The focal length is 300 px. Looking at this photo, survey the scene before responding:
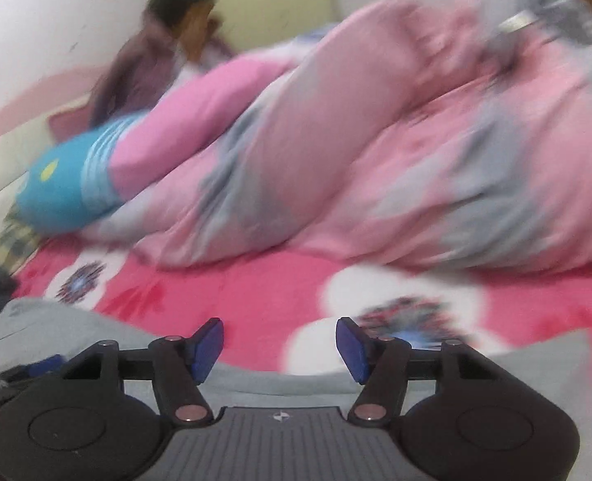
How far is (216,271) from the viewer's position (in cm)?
44.5

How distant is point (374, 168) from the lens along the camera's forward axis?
0.382 metres

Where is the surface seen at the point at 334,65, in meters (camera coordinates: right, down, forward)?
(0.052, -0.227, 0.351)

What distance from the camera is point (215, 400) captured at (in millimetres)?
265

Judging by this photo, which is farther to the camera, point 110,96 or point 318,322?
point 110,96

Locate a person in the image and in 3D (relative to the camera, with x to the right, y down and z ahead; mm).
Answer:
(153,52), at (-417, -568, 723)

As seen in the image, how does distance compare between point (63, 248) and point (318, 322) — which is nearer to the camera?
point (318, 322)

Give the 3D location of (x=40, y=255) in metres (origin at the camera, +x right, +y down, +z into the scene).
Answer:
(-0.728, 0.034, 0.657)

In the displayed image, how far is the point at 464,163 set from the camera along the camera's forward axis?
11.74 inches

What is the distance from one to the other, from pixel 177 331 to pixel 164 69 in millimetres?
780

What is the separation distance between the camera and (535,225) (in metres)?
0.261

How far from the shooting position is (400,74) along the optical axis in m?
0.365

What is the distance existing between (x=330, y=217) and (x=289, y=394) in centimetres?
23.7

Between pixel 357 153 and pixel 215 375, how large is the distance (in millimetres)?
319

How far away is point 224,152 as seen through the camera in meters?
0.420

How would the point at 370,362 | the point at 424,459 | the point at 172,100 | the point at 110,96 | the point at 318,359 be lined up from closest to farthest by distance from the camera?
1. the point at 424,459
2. the point at 370,362
3. the point at 318,359
4. the point at 172,100
5. the point at 110,96

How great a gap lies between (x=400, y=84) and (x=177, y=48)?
2.435 feet

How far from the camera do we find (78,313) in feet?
1.306
